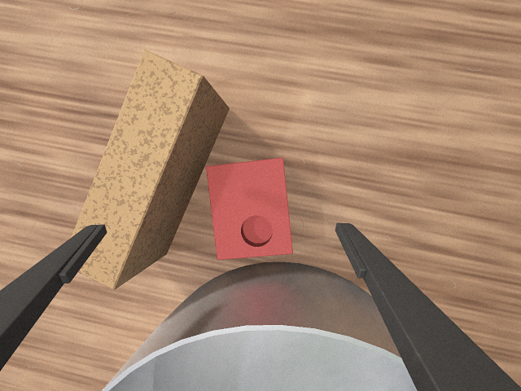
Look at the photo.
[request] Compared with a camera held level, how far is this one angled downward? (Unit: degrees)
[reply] 84°
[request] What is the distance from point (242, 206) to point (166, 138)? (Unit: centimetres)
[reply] 6.5 centimetres
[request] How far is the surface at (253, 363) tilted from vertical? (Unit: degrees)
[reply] 90°
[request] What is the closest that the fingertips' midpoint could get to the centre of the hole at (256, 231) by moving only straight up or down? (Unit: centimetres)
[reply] 1.7 centimetres
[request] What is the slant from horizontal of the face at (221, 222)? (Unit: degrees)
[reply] 0°
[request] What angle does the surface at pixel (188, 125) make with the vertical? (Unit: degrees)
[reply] 0°
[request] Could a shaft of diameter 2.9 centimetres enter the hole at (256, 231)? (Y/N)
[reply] N
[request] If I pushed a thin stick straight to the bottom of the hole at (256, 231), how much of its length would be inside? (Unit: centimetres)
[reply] 0.9 centimetres
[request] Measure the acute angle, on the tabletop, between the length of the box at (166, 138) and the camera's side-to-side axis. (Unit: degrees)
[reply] 65°
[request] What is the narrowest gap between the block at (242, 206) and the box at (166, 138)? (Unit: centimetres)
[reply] 0.9 centimetres
